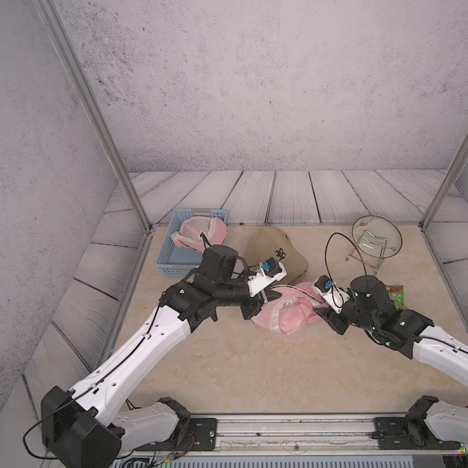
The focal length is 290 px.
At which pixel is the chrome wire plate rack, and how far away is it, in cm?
(371, 250), 109.2 cm
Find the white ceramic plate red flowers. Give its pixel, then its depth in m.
(376, 237), 1.013 m
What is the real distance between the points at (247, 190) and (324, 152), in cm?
31.7
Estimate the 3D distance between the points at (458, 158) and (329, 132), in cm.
45.9
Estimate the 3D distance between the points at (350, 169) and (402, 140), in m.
0.19
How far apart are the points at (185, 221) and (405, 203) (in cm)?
89.2
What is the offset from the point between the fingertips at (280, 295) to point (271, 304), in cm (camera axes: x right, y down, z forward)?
-2.1, 1.9, -1.1
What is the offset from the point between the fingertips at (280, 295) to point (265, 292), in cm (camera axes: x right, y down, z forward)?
-3.5, -1.8, -7.0
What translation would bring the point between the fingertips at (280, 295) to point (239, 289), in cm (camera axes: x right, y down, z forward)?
-8.9, -2.7, -8.9
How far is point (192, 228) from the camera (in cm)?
111.2
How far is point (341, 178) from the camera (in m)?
1.10
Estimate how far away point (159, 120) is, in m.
0.94
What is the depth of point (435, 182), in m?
1.11
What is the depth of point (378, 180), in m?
1.11
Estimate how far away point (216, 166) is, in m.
1.06
